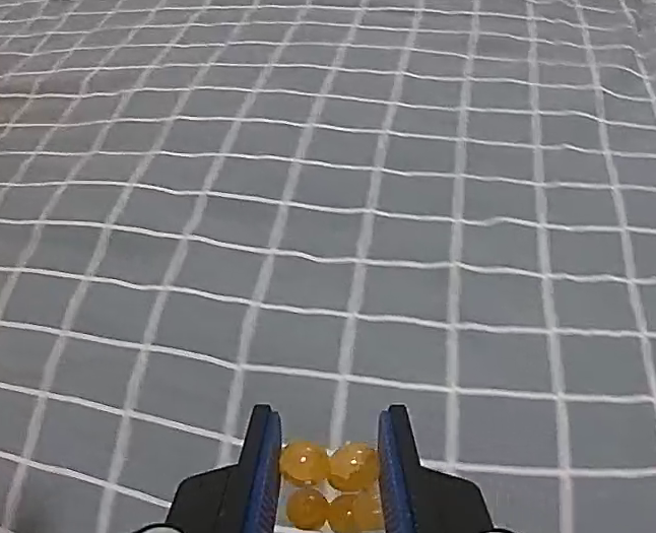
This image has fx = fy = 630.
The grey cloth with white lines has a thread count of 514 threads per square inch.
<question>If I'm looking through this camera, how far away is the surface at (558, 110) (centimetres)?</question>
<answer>41.0 cm</answer>
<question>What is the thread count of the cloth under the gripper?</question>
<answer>The cloth has a thread count of 514 threads per square inch.</answer>
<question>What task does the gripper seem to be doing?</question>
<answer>Picking up or placing a small object</answer>
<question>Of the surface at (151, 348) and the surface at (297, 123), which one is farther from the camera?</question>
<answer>the surface at (297, 123)</answer>
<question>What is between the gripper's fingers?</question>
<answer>Shiny amber-yellow beads or balls</answer>
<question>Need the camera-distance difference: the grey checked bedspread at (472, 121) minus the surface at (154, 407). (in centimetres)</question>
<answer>12.8 cm</answer>
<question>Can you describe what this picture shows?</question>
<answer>A gripper with dark fingers holds a cluster of shiny amber-yellow balls over a grey cloth with a white grid pattern.</answer>
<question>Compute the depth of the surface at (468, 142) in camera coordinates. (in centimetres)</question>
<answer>39.1 cm</answer>
